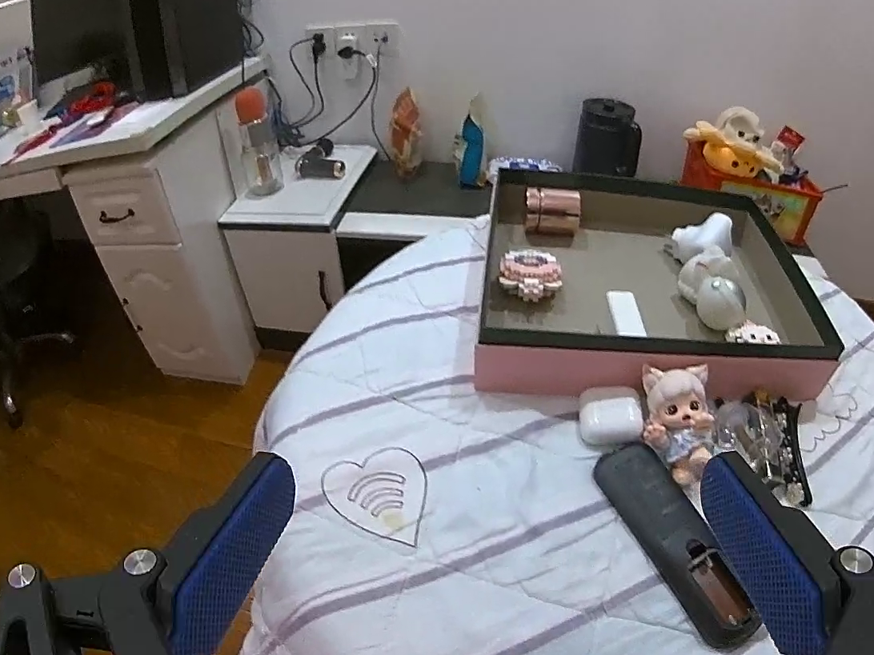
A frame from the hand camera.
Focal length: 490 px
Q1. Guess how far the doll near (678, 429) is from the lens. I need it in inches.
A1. Roughly 11.7 in.

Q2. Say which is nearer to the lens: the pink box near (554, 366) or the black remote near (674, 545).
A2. I'd say the black remote.

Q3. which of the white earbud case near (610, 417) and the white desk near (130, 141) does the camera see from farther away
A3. The white desk lies farther out.

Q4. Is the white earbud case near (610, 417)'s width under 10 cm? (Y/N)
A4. Y

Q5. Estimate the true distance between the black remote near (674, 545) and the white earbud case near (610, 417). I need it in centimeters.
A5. The distance is about 9.7 cm.

